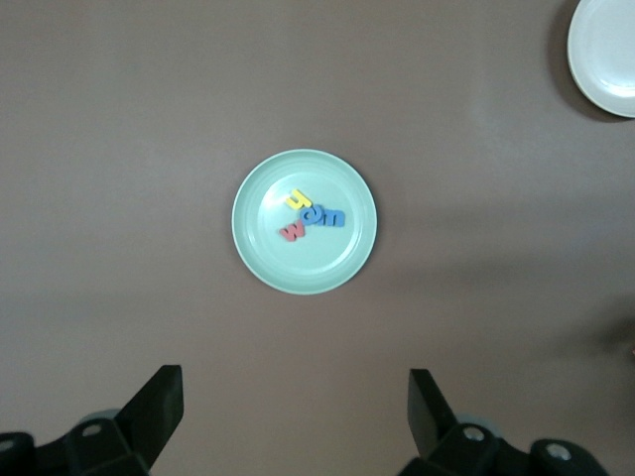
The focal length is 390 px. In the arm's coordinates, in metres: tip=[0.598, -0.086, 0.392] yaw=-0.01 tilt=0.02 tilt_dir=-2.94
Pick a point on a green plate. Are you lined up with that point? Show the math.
Green plate: pixel (320, 260)
Spot straight below the gripper: (320, 260)
Offset right in the image ≈ 0.001 m
Offset up in the image ≈ 0.000 m
Image right, in the arm's axes = (cos(yaw), sin(yaw)) = (cos(-0.01), sin(-0.01)) = (1.000, -0.010)
Image up, in the arm's axes = (-sin(yaw), cos(yaw)) = (0.010, 1.000)
Move = offset right · image right + offset up · image up = 0.001 · (1.000, -0.010) + 0.000 · (0.010, 1.000) = (0.001, 0.000) m
Target = tip + move = (0.598, -0.086) + (0.001, 0.000) = (0.599, -0.086) m
Length of the move = √(0.001² + 0.000²) = 0.001 m
Lined up (within 0.02 m)? 0.001 < 0.02, so yes
